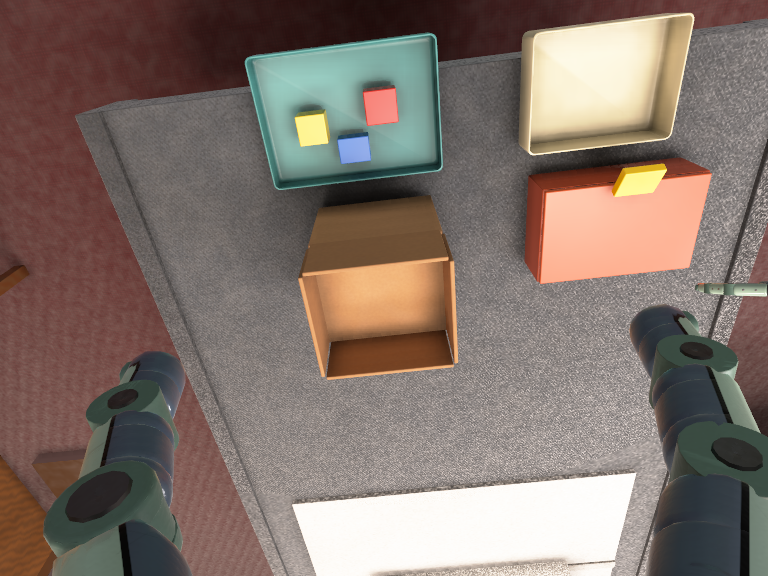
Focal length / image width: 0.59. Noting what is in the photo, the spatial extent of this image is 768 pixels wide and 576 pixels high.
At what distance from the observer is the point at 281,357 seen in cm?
98.5

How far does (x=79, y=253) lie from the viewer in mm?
1638

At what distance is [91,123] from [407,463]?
982mm

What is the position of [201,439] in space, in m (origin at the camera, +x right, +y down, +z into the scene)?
(-0.846, 0.702, 2.127)

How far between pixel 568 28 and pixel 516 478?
1035 mm

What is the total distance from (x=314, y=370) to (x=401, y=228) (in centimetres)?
44.9

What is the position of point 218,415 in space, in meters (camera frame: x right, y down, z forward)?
(-0.380, 0.292, 1.053)

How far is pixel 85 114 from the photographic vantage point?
2.363 feet

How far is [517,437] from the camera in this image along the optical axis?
112.6 centimetres

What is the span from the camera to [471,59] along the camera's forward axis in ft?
2.51

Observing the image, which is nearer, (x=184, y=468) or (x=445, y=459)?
(x=445, y=459)

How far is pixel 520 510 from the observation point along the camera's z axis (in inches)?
49.20

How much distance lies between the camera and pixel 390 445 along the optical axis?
3.708ft

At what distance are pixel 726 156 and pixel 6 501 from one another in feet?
9.81

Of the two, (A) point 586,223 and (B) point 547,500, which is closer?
(A) point 586,223

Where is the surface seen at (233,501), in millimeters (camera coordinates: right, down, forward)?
(-774, 1098, 2361)

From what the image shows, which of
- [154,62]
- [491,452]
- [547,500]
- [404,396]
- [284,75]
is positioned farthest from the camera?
[154,62]

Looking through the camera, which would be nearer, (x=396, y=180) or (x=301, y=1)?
(x=396, y=180)

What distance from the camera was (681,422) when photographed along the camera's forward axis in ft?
0.20

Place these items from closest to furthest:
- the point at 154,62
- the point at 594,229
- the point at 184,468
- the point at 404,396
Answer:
the point at 594,229 < the point at 404,396 < the point at 154,62 < the point at 184,468

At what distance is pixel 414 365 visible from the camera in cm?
69.0

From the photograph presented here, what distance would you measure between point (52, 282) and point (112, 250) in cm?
28.7

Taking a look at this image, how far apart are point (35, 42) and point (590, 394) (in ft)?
5.78
